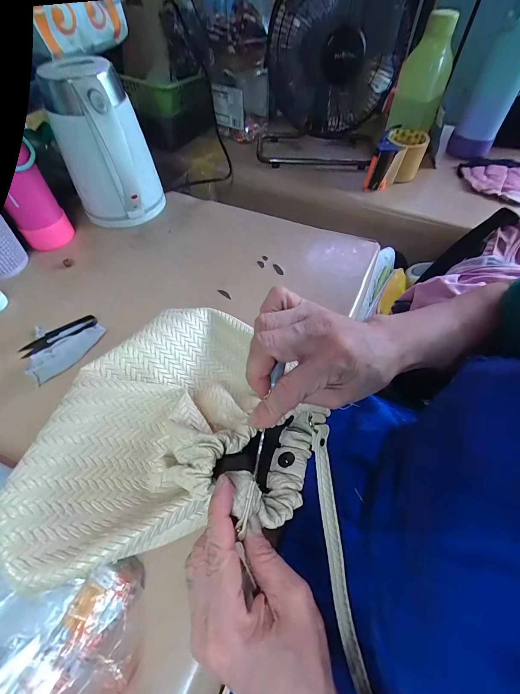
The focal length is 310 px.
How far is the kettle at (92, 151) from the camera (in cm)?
52.0
